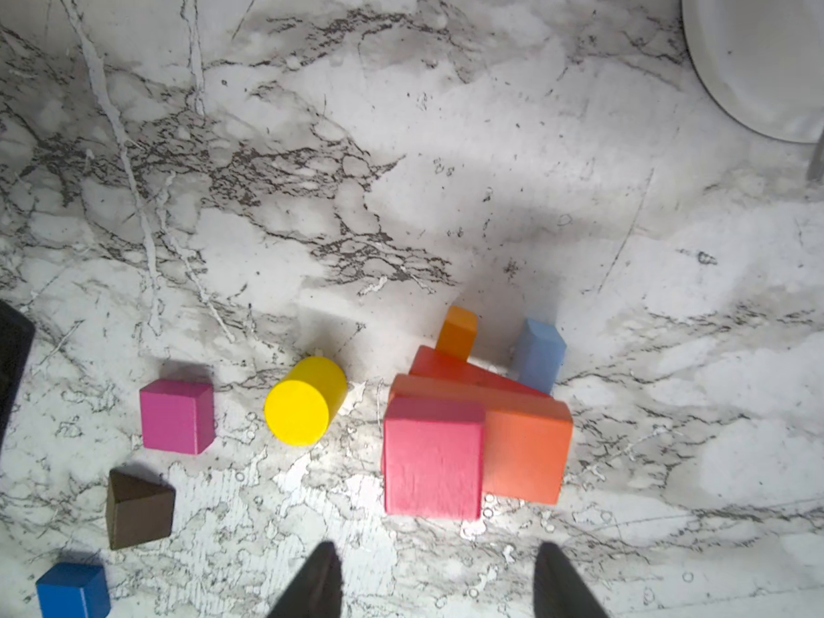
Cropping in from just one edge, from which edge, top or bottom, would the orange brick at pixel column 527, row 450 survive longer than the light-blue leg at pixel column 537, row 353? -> Top
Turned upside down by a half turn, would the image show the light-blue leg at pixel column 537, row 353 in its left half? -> Yes
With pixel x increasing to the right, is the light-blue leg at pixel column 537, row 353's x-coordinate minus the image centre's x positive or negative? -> Positive
